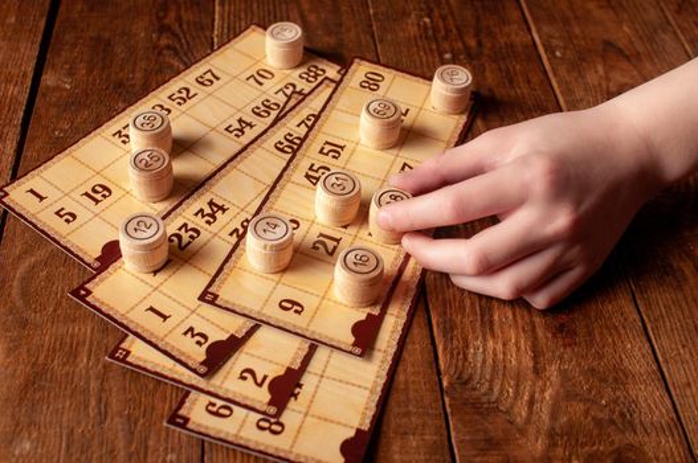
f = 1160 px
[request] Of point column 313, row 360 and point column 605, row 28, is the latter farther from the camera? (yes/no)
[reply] Yes
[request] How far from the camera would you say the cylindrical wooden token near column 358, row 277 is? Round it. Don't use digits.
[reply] Fifty-two centimetres
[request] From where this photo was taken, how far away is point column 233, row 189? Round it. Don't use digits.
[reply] Fifty-seven centimetres
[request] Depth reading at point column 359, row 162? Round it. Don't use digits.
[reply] Sixty centimetres
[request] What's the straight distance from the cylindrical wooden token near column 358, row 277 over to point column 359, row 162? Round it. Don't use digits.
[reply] Ten centimetres
